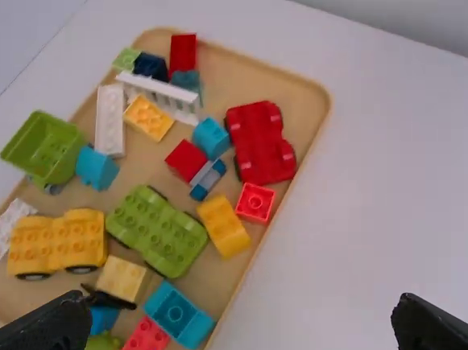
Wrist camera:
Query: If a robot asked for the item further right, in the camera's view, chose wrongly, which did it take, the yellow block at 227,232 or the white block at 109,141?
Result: the white block
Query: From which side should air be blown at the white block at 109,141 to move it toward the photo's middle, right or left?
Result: left
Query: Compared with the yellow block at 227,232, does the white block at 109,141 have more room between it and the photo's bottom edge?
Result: yes
